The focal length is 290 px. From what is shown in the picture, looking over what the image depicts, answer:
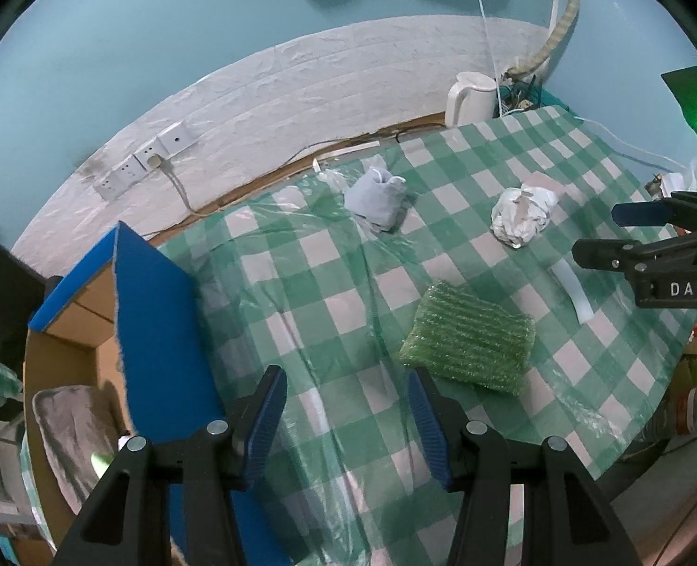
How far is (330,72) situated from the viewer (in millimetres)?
616

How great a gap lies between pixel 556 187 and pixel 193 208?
93.0 centimetres

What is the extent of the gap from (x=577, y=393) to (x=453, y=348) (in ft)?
0.42

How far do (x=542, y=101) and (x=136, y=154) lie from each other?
1.38 meters

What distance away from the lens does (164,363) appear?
16.5 centimetres

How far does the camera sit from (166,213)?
0.77 m

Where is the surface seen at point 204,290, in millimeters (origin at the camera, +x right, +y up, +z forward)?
(-142, -6, 258)

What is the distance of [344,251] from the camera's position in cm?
26.7

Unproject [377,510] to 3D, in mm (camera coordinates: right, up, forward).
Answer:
(22, -162, 157)

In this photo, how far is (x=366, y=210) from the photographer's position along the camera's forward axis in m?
0.24

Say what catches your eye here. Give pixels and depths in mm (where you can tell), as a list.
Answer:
- grey cloth (71, 431)
- checked tablecloth (300, 282): 253 mm
- cardboard box (66, 328)

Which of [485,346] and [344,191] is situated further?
[344,191]

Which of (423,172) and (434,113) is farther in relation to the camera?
(434,113)

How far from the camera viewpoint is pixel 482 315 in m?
0.22

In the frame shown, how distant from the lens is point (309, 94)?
655mm

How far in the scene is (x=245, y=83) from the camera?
55.8cm

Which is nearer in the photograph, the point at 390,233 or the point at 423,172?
the point at 390,233

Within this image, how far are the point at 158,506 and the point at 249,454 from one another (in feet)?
0.11
